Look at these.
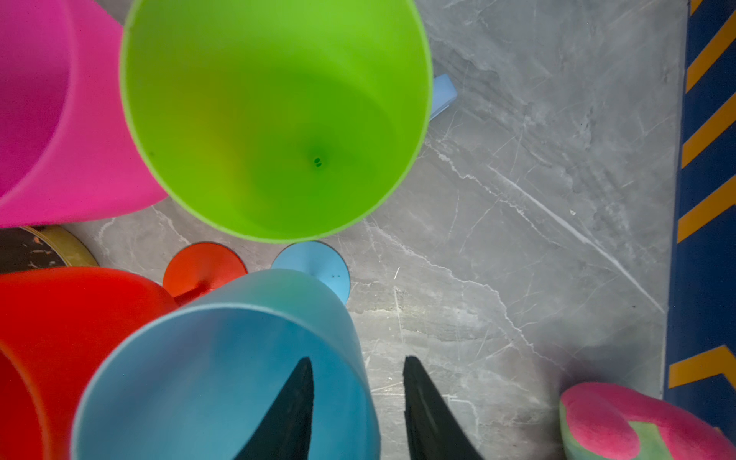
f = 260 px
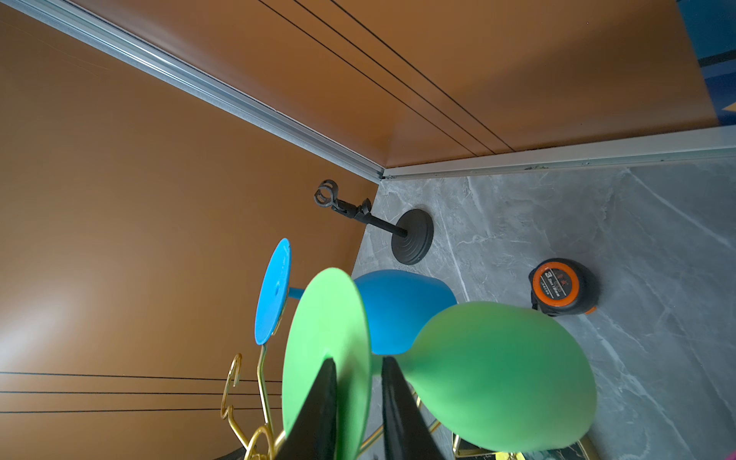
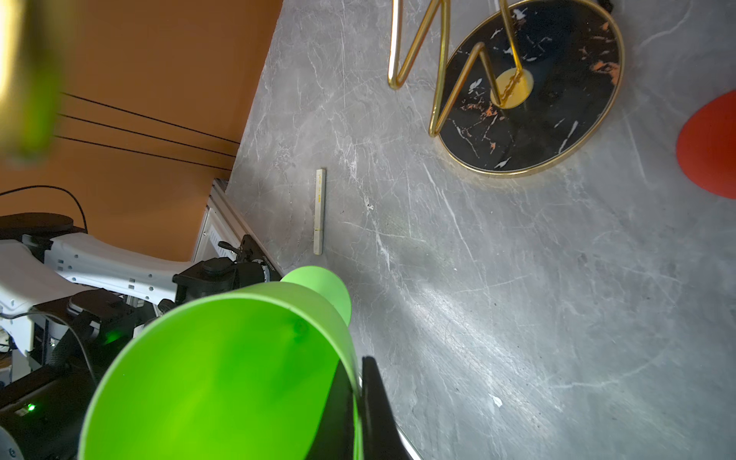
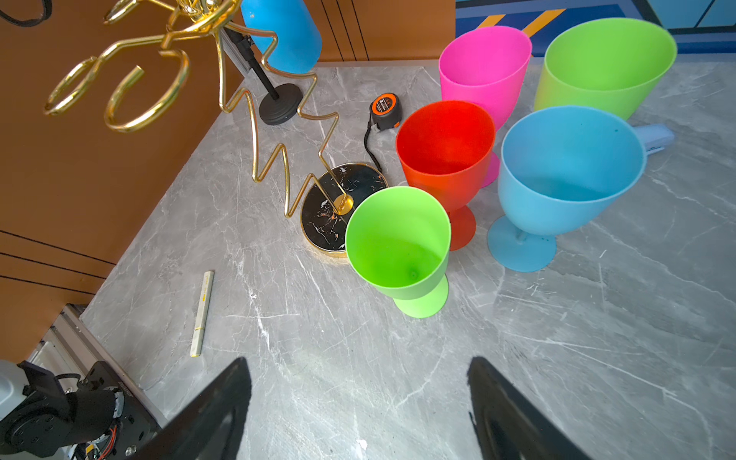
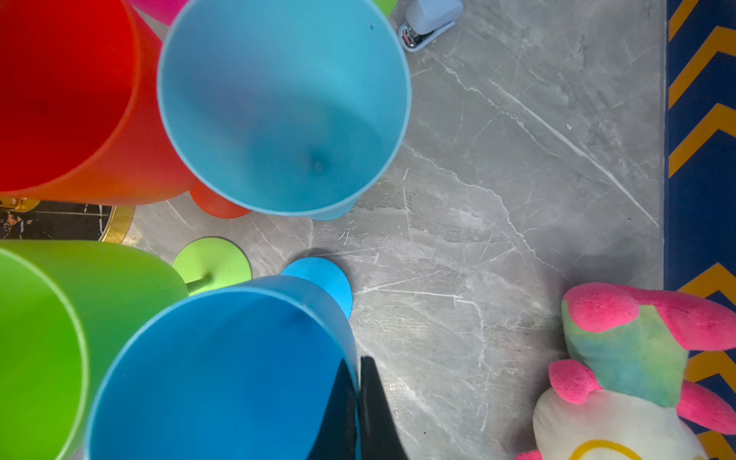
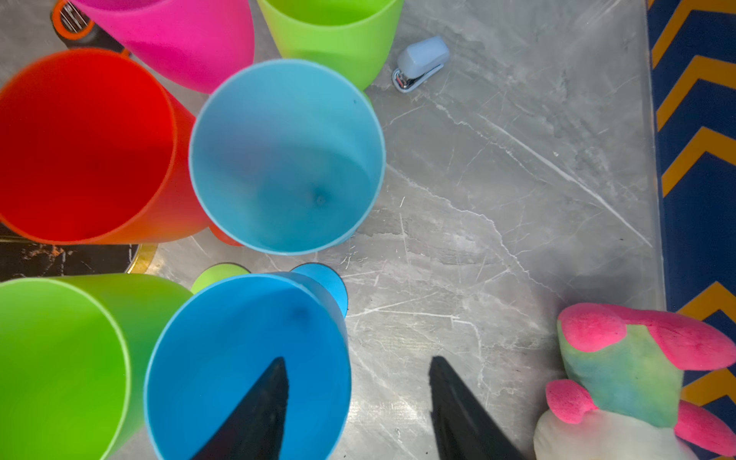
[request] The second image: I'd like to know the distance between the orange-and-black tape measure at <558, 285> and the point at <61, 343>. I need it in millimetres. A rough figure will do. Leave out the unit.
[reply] 861
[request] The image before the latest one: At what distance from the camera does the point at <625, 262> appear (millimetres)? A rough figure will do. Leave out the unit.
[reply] 273
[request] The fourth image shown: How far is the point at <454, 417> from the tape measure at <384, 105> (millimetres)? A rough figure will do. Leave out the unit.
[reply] 432
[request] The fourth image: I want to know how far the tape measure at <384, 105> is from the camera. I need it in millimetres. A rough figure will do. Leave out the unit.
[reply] 455
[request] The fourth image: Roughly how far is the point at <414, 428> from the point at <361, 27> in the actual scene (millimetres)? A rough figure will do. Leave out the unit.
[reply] 667
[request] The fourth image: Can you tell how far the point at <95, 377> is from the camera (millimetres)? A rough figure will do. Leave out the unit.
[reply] 451
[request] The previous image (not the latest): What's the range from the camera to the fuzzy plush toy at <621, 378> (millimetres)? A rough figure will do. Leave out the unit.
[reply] 208
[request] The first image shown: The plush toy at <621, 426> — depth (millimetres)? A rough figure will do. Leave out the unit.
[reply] 189
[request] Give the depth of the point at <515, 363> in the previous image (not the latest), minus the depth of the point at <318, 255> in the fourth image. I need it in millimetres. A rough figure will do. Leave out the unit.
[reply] -154
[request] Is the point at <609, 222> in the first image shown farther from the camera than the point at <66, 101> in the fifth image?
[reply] yes
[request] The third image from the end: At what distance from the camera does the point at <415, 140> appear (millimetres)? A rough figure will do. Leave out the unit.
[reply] 264
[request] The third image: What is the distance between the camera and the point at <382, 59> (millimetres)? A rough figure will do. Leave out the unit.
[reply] 363
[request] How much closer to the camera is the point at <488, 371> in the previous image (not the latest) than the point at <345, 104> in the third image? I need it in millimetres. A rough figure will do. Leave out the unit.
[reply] 142
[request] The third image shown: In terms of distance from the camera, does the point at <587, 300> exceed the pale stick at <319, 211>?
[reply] no
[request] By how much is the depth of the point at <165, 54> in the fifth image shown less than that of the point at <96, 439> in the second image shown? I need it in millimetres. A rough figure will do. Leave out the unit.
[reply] 476
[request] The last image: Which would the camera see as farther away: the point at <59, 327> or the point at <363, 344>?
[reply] point at <363, 344>
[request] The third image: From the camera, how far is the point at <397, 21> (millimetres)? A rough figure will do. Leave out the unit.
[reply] 118
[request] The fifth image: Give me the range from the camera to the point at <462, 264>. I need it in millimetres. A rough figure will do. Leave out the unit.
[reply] 261
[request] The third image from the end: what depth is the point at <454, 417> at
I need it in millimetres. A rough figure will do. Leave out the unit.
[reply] 278
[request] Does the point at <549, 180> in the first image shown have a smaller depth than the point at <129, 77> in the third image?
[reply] yes
